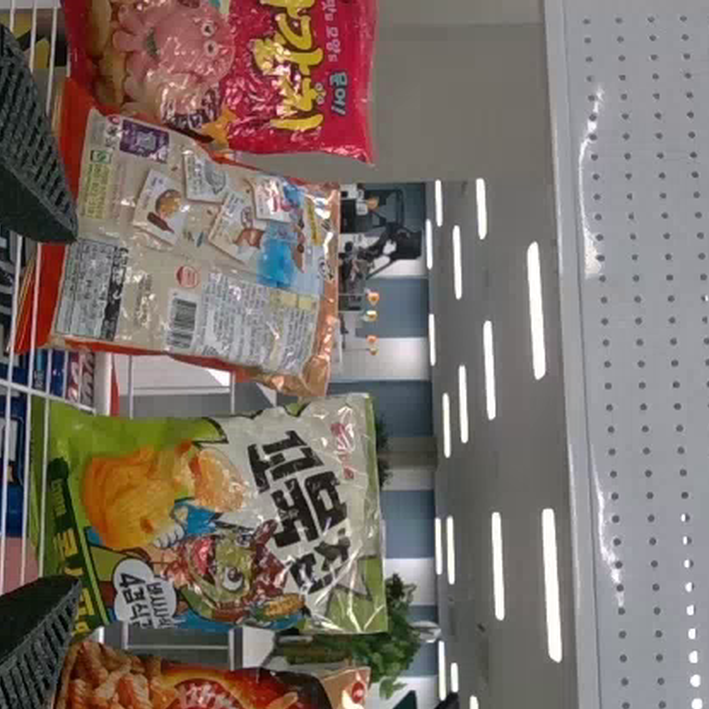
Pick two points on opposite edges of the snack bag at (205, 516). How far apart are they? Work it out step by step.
True size: about 13.4 cm
Opposite edges: (203, 420), (209, 628)
Size in the image = sqrt((209 - 203)^2 + (628 - 420)^2) = 208 px
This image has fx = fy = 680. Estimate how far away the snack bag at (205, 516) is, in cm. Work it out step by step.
Depth = focal length * true size / size in the image = 680 * 13.4 / 208 = 43.8 cm
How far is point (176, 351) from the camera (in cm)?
44.2
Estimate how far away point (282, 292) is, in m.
0.48
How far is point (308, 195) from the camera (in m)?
0.50
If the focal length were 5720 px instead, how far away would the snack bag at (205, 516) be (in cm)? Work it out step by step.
Depth = focal length * true size / size in the image = 5720 * 13.4 / 208 = 368.5 cm
